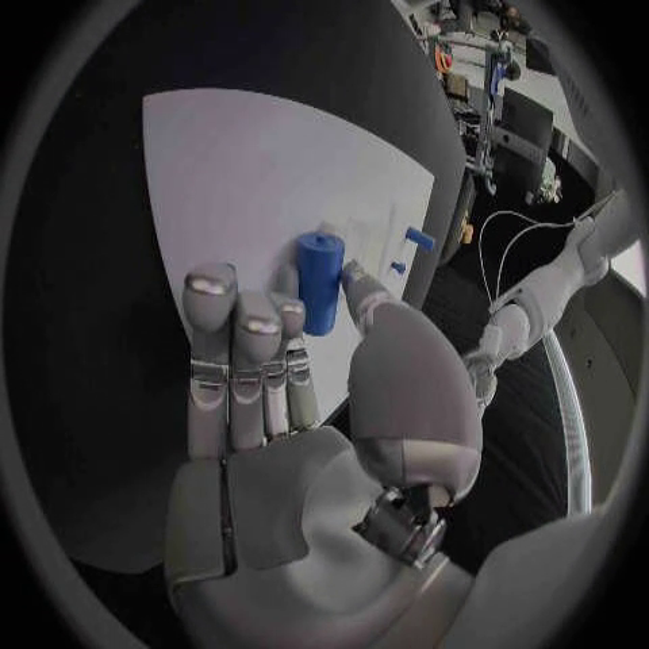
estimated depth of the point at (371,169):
5.4 in
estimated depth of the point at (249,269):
4.2 in
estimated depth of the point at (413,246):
11.3 in
